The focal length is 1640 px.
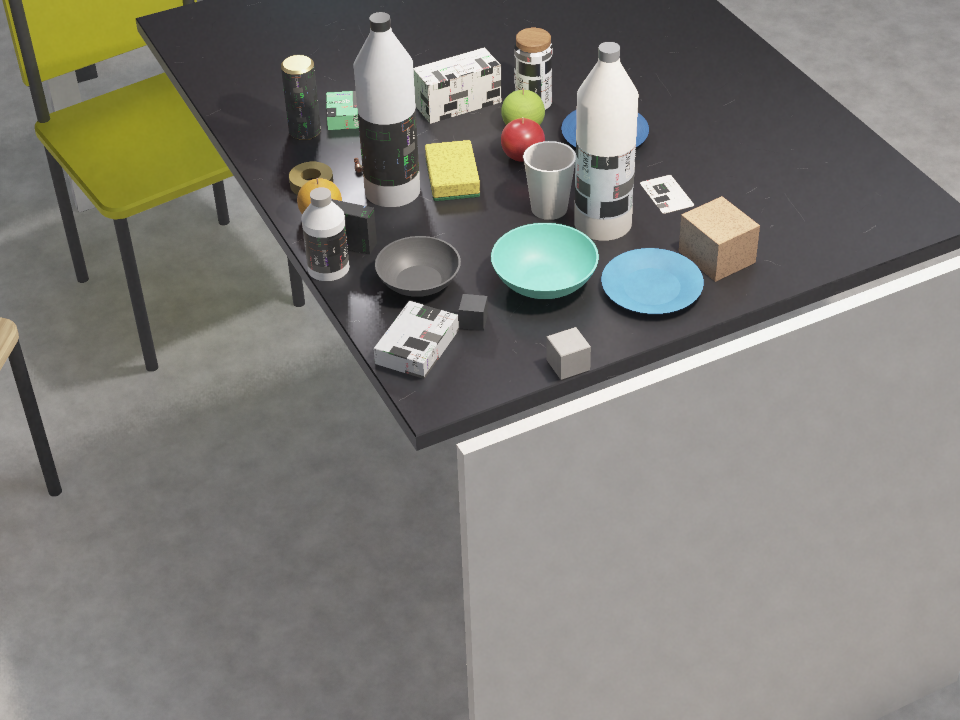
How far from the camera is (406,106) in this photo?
2.438m

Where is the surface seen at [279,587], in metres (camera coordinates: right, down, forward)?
(-0.394, 0.447, 3.214)

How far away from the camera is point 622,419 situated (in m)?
2.074

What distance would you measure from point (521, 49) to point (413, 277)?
1.564 ft

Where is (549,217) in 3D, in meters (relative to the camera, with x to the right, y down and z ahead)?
(0.107, -0.219, 2.513)

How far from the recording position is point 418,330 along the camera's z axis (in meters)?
2.290

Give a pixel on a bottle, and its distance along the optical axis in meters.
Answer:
(387, 117), 2.435 meters

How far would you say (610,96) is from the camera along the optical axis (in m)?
2.312

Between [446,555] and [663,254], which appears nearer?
[663,254]

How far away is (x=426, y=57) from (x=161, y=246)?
1.360m

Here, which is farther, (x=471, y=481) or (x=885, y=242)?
(x=885, y=242)

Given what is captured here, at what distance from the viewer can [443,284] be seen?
7.722 ft

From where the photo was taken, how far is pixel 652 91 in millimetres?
2767

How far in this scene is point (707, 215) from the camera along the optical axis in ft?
7.875

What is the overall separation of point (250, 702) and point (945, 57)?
2.730 m

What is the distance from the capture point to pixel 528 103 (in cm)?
264.2

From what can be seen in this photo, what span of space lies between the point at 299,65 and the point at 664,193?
614 millimetres
